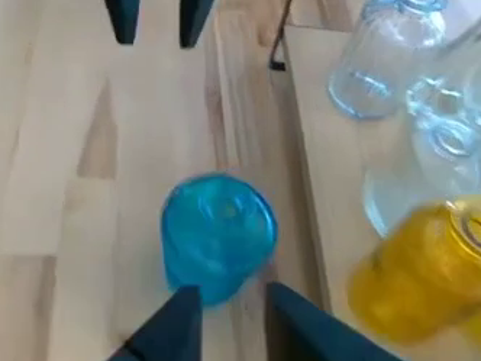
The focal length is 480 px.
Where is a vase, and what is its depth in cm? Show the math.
Location: (218, 238)
Edges: (212, 174), (226, 300)
Apparent span = sqrt((226 - 212)^2 + (300 - 174)^2) = 127 px
Actual span ≈ 7.8 cm
Depth = focal length * actual span / apparent span = 480 * 7.8 / 127 = 29.5 cm
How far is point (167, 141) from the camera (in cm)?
41.0
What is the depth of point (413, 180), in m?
0.289
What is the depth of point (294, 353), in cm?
8.0
